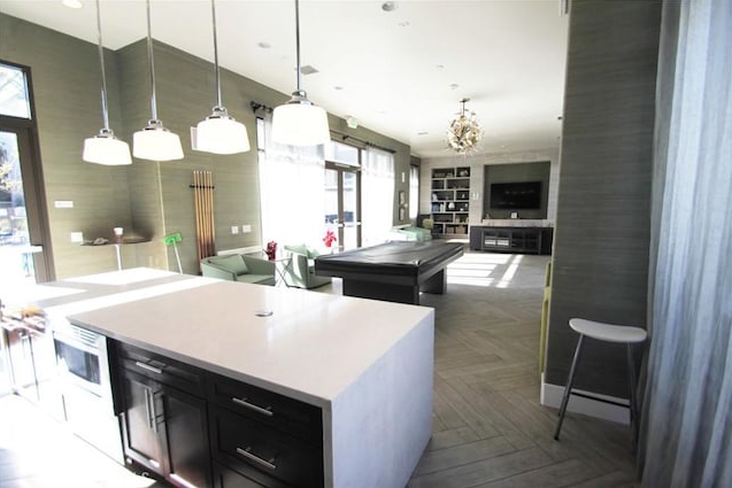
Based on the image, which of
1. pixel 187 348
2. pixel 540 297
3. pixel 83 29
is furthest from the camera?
pixel 540 297

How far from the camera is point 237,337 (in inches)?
56.8

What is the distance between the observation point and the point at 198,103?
13.6 ft

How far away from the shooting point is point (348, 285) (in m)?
4.03

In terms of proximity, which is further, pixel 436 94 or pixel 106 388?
pixel 436 94

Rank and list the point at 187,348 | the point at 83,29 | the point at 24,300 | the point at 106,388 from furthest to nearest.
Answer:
the point at 83,29, the point at 24,300, the point at 106,388, the point at 187,348

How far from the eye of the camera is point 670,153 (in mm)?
1552

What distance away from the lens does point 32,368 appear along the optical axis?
87.6 inches

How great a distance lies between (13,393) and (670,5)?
15.7 ft

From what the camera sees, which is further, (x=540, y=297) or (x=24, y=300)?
(x=540, y=297)

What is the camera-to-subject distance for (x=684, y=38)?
55.7 inches

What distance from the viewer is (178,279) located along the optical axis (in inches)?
102

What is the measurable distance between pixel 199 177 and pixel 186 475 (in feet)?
11.6

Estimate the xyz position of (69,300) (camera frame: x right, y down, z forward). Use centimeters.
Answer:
(-178, 34, 201)

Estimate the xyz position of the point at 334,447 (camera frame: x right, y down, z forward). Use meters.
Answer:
(-0.10, 0.63, 1.03)

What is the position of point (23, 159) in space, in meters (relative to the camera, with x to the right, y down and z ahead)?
(-3.42, -0.85, 3.33)

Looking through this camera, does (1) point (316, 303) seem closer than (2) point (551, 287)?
Yes

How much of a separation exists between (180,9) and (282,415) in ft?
11.9

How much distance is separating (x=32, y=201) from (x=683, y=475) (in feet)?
17.3

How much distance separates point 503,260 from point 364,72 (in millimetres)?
5978

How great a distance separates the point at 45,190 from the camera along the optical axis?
3420mm

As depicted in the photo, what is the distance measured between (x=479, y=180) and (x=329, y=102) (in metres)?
7.06

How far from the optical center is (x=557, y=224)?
7.25ft
